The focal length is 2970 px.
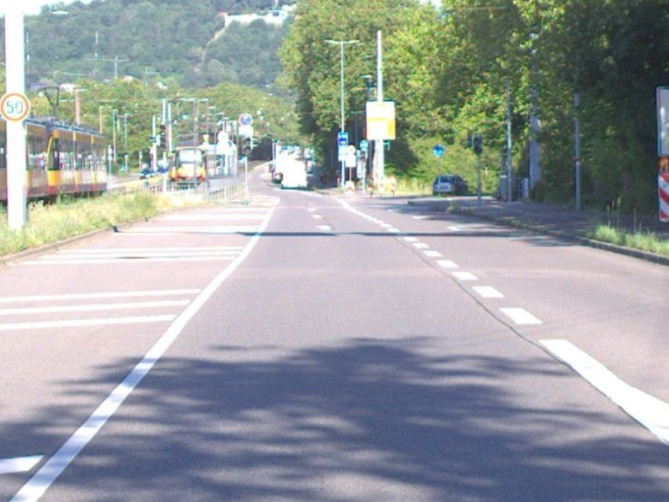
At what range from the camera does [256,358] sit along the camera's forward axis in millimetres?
23718

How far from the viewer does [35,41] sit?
5811 centimetres

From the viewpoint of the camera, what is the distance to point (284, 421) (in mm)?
17971

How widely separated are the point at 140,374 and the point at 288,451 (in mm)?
5855

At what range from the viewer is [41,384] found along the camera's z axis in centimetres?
2074

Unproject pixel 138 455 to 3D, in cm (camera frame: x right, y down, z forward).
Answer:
(-105, 109, 1594)

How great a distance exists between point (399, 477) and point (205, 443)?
6.76 feet

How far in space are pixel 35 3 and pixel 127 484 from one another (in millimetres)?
44369

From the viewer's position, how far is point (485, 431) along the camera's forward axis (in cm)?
1738

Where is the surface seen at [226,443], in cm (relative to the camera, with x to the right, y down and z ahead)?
(-61, 107, 1668)

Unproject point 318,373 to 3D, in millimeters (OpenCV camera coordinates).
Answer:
(-117, 902, 22038)

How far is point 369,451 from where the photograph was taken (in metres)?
16.1

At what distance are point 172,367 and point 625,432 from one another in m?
5.98

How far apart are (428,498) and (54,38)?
45053 millimetres

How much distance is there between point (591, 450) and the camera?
637 inches

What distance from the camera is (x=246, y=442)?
16740 millimetres

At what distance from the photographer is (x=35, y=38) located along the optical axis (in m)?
58.1

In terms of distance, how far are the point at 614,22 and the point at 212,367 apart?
54.0 meters
